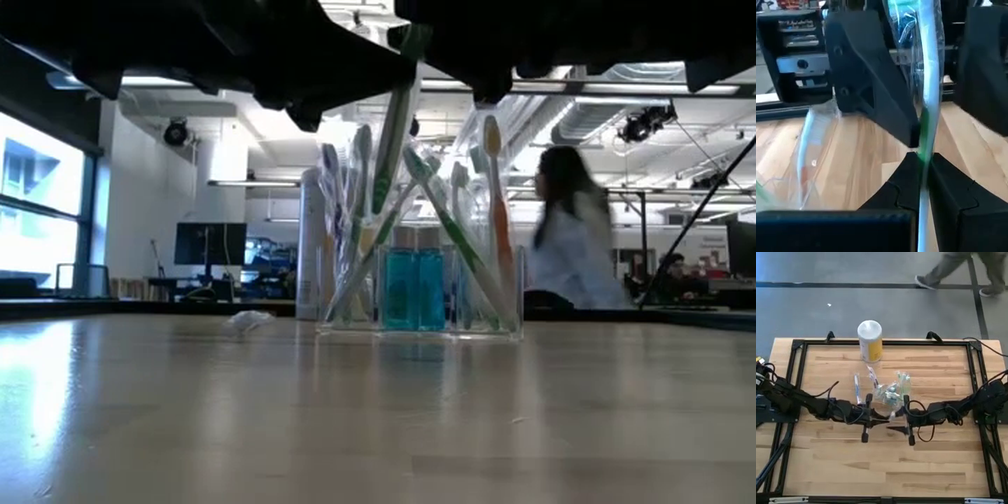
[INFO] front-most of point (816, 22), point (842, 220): Point (842, 220).
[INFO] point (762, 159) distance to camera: 17.5 in.
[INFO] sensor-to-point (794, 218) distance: 1.4 in.
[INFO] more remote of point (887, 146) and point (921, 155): Point (887, 146).
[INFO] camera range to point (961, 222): 2.2 in.
